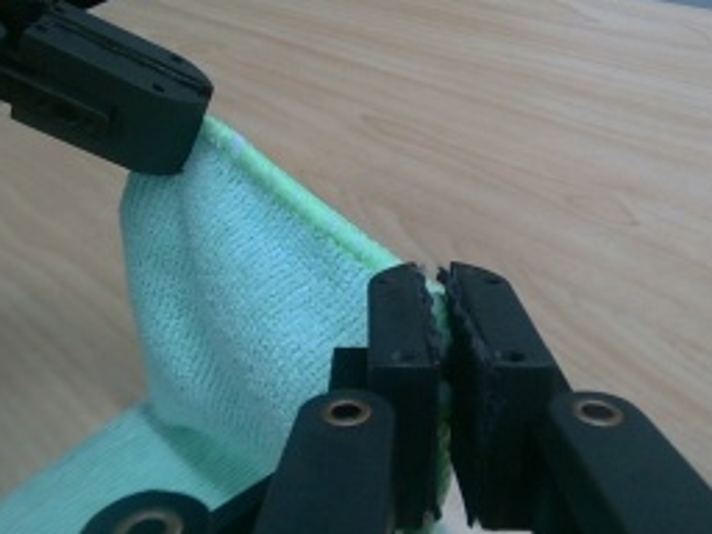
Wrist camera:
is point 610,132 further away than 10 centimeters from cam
Yes.
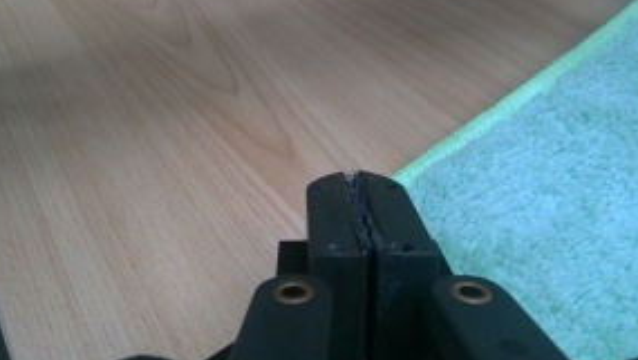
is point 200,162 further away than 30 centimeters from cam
No.
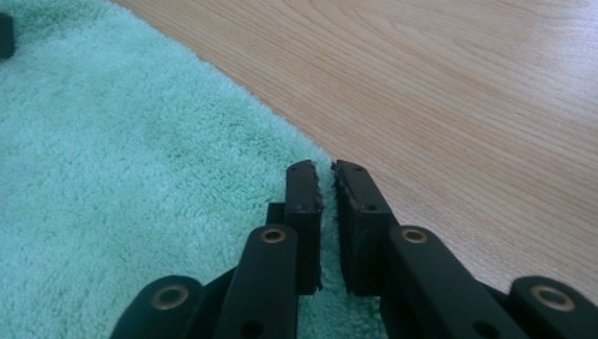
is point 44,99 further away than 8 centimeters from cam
Yes.
